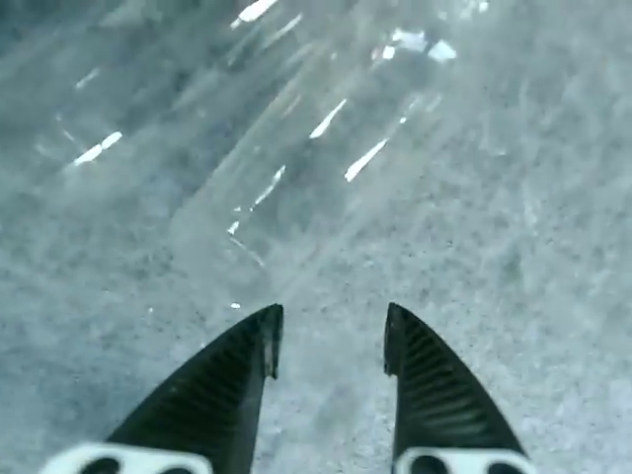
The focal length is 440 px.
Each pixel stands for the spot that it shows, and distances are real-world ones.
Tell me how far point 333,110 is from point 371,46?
0.070 feet

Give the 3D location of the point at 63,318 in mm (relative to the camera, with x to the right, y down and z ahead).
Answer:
(-96, 29, 163)

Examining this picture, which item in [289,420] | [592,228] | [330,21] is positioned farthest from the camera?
[289,420]

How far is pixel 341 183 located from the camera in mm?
147

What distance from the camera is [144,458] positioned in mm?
72

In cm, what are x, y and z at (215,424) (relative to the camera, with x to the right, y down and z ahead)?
(-2.1, 3.6, 8.6)

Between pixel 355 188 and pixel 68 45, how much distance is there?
97 millimetres

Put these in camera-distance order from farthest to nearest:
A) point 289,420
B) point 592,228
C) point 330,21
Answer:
point 289,420
point 592,228
point 330,21

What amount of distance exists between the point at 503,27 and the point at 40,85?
0.140 metres

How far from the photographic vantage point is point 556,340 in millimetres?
169

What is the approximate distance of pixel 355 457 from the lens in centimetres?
18.8

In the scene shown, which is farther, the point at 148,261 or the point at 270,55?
the point at 148,261

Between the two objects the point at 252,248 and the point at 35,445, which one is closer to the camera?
the point at 252,248

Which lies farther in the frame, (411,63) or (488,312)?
(488,312)

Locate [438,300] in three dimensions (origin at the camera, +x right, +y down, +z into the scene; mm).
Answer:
(41, 23, 163)

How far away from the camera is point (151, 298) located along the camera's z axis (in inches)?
6.34

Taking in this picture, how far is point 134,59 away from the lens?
0.439ft

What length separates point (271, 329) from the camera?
4.58 inches

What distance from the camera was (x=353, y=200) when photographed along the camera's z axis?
0.150 m

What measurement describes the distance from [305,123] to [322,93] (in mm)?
11

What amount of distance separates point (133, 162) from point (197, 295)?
0.051m

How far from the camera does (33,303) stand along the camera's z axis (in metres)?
0.161
